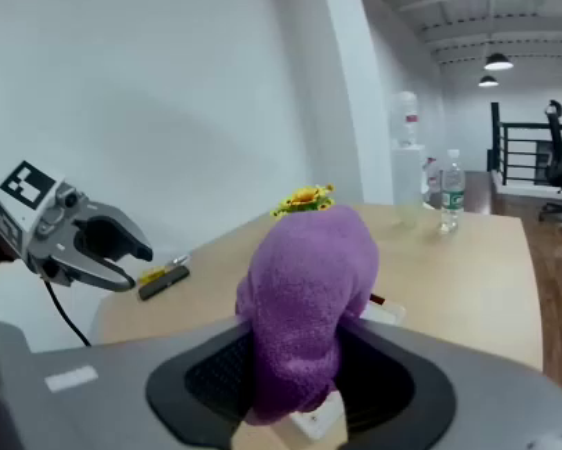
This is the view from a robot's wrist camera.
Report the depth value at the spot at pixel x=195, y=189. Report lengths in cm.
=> 83.1
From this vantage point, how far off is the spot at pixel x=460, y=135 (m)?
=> 3.606
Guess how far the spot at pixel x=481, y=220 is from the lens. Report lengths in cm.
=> 48.5
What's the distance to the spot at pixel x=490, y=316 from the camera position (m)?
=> 0.242
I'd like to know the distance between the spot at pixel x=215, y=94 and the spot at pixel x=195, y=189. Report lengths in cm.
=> 41.9
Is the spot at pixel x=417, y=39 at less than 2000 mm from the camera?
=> No.
